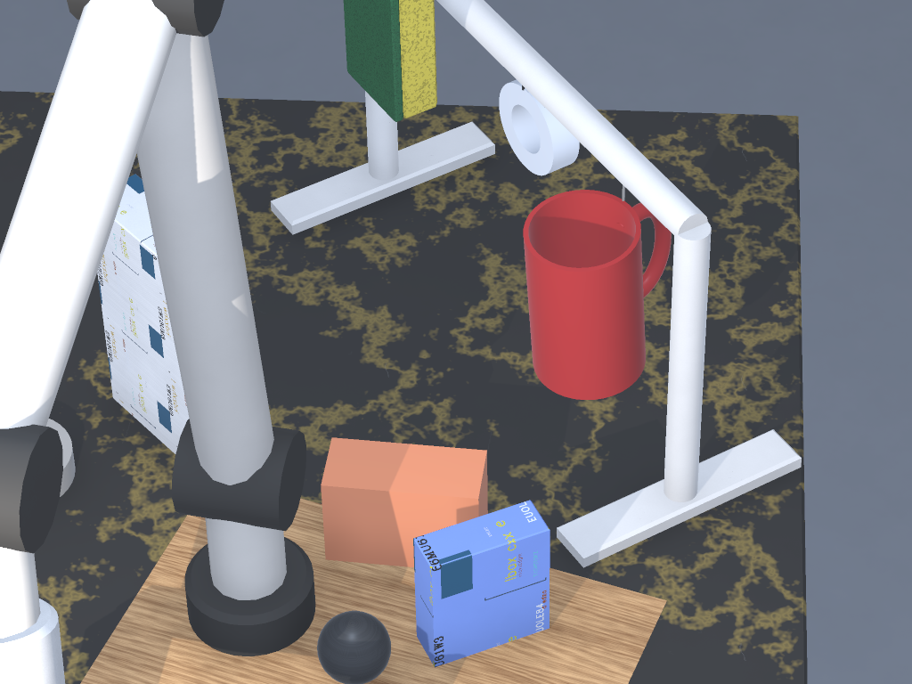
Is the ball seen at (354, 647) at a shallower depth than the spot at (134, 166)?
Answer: Yes
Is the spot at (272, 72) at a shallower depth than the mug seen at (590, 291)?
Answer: No
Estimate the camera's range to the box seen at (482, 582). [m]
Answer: 1.80
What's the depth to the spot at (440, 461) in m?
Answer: 1.87
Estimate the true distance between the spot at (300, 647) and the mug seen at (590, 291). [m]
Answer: 0.27
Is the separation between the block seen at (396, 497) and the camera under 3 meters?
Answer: Yes
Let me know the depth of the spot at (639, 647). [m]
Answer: 1.85
